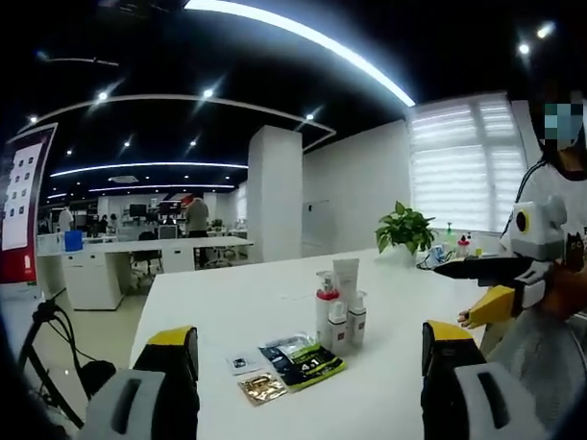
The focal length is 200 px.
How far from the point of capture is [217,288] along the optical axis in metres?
0.732

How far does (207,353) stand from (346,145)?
12.096 feet

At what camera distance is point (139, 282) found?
7.875ft

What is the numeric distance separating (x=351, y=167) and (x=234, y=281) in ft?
9.865

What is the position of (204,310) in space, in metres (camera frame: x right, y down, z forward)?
(-0.274, 0.266, 0.526)

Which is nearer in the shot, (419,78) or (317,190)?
(419,78)

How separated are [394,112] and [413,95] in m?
0.493

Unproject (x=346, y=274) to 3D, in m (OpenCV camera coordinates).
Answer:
(0.105, 0.108, 0.386)

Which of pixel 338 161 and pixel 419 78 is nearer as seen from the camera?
pixel 419 78

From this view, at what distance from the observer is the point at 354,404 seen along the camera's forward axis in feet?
0.626

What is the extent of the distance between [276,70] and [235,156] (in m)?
2.984

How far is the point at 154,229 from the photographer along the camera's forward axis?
11.989 feet

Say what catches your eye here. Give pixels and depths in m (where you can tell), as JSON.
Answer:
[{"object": "person", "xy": [572, 213]}, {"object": "red-collared pump bottle", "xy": [324, 302], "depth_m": 0.352}, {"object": "white table", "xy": [221, 300], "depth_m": 0.619}, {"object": "white tube", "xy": [346, 280], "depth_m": 0.384}, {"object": "potted plant", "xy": [405, 229], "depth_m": 1.026}]

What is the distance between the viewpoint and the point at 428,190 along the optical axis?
2.191 metres

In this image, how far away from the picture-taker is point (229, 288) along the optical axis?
74.5 centimetres

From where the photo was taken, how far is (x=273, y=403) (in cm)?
20.4

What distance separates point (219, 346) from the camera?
35.3cm
